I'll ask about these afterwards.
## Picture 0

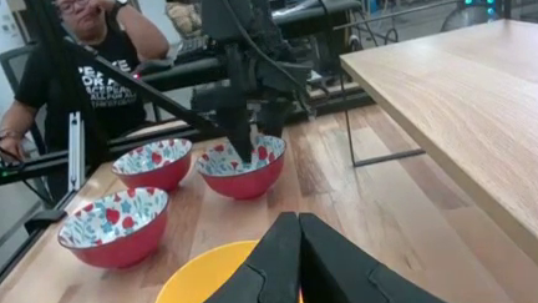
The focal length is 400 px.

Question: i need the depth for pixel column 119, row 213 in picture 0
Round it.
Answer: Approx. 48 cm

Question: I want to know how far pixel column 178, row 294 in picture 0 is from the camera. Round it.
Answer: Approx. 32 cm

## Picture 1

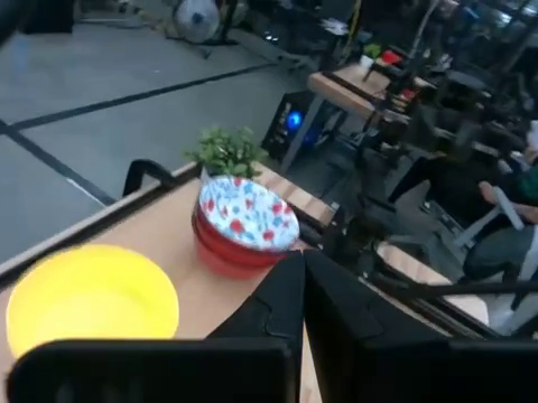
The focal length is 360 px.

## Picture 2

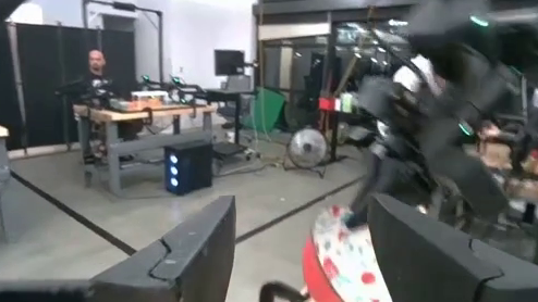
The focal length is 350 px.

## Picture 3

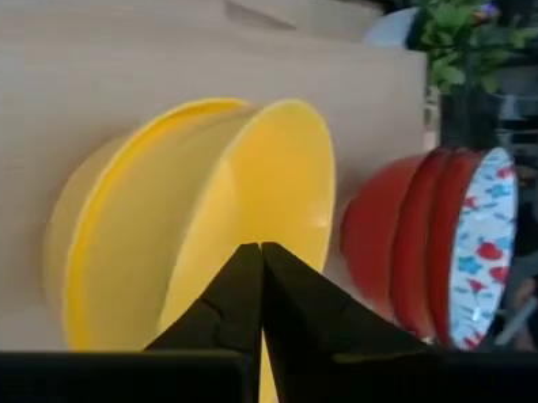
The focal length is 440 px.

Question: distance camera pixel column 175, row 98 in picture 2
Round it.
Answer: Approx. 395 cm

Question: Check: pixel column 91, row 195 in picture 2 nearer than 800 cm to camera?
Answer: Yes

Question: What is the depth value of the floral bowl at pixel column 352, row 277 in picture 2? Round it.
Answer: Approx. 31 cm

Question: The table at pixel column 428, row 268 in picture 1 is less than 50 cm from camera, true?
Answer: No

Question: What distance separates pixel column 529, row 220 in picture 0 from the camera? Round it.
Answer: Approx. 15 cm

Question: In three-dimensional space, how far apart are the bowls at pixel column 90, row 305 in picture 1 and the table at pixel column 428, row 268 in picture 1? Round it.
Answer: Approx. 80 cm

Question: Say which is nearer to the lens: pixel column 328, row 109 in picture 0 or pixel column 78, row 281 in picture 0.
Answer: Pixel column 78, row 281 in picture 0

